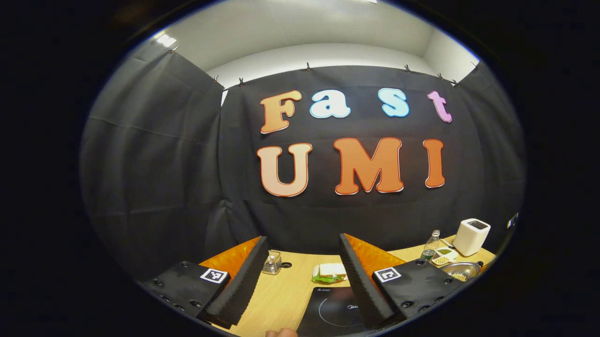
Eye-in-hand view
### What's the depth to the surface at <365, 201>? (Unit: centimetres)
Approx. 69.4 cm

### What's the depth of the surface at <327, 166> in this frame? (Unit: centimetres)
Approx. 75.2 cm

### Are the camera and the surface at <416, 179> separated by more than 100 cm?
No

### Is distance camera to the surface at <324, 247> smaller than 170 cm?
Yes

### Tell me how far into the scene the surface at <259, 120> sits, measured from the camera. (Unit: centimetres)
Approx. 88.7 cm

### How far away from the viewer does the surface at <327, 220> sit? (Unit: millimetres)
Approx. 737 mm

